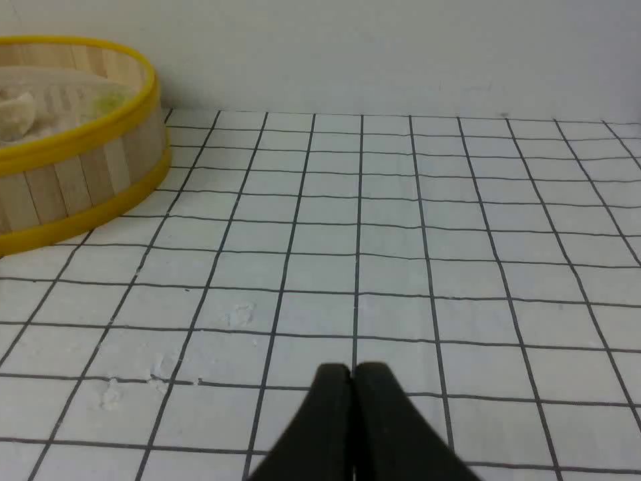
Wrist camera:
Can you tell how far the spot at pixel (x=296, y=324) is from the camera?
About 34.9 centimetres.
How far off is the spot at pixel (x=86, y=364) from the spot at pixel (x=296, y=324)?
About 11.4 centimetres.
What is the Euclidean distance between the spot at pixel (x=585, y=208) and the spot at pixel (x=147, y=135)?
About 33.0 centimetres.
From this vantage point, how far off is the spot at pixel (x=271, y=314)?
About 35.6 centimetres.
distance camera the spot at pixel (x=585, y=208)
About 45.1 centimetres.
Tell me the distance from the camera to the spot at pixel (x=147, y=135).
About 45.1 centimetres.
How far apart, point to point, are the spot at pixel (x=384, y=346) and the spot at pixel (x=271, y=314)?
About 6.9 centimetres.
